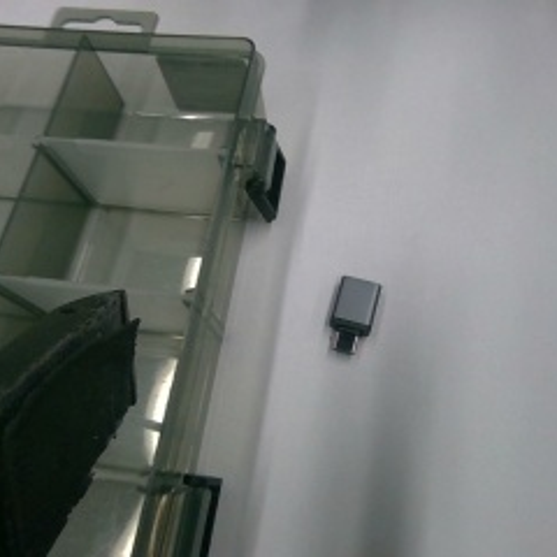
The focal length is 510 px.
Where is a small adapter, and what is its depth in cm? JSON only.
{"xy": [356, 300], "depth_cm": 17.5}
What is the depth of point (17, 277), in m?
0.145
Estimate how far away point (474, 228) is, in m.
0.193
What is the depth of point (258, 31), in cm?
23.6
